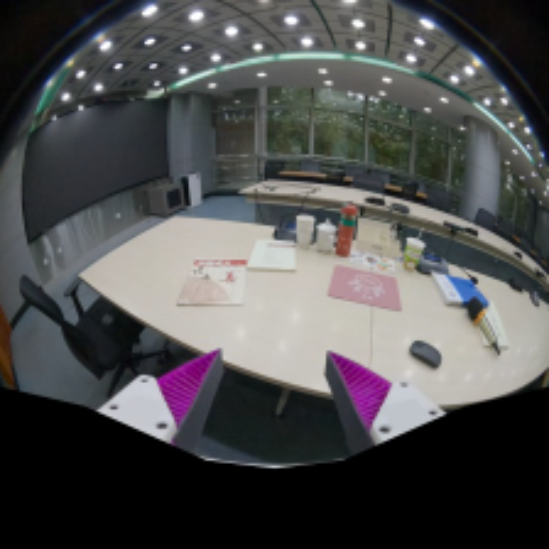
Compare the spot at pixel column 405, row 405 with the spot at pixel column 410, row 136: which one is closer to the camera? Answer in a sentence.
The closer one is the spot at pixel column 405, row 405.
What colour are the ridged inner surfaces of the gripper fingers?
The ridged inner surfaces of the gripper fingers are purple.
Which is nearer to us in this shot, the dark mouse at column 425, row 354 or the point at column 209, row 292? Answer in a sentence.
Pretty sure it's the dark mouse.
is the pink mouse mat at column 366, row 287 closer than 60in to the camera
yep
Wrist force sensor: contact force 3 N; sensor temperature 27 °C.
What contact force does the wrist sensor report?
3 N
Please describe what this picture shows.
The picture shows a wide-angle view of a meeting room in which a gripper faces a pale table holding various items, with a large dark screen to the left and windows in the background.
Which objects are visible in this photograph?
The photograph shows tables, chairs, a computer mouse, a mat, a magazine, cups, a large dark screen, windows and two gripper fingers.
